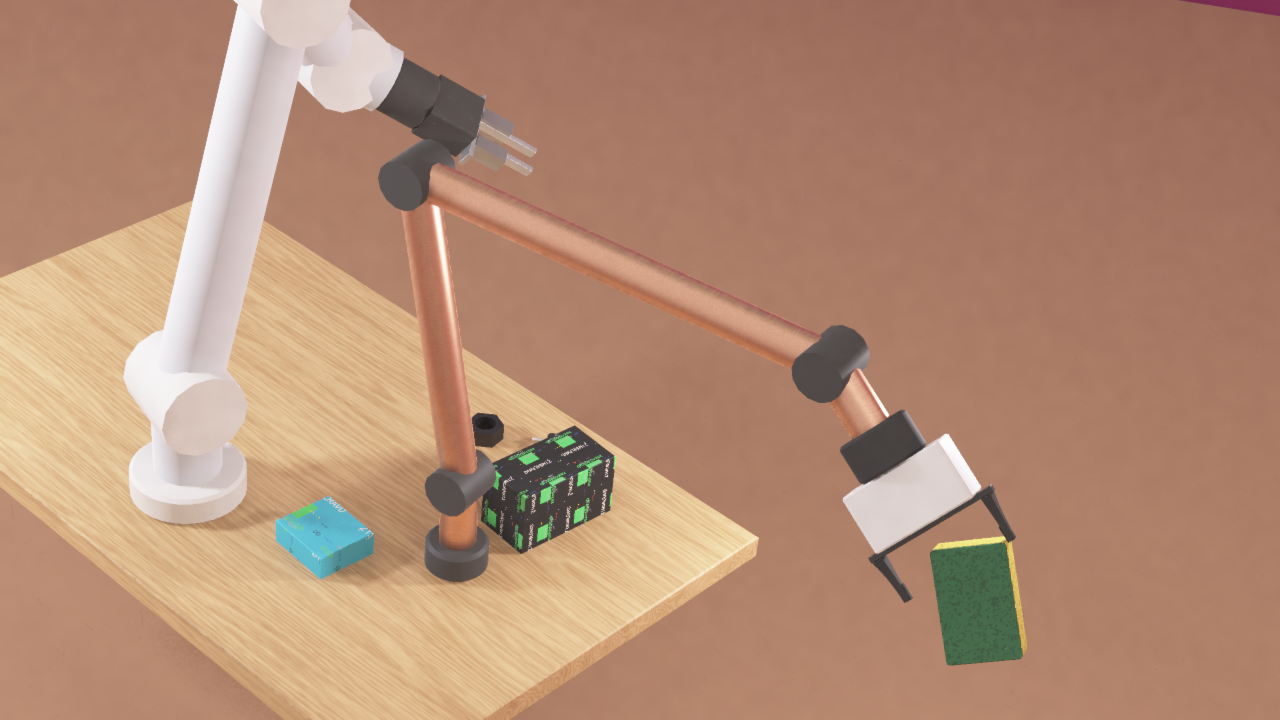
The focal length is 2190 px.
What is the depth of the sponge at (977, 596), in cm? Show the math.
True size: about 11.3 cm
Edge pixels: (969, 540), (987, 661)
Apparent size = sqrt((987 - 969)^2 + (661 - 540)^2) = 122 px
Distance = focal length * true size / apparent size = 2190 * 11.3 / 122 = 202.8 cm
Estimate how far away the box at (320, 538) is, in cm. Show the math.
True size: about 7.8 cm
Edge pixels: (291, 553), (357, 520)
Apparent size = sqrt((357 - 291)^2 + (553 - 520)^2) = 74 px
Distance = focal length * true size / apparent size = 2190 * 7.8 / 74 = 230.8 cm
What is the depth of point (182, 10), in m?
4.76
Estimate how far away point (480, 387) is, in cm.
265.0
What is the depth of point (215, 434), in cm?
235.0
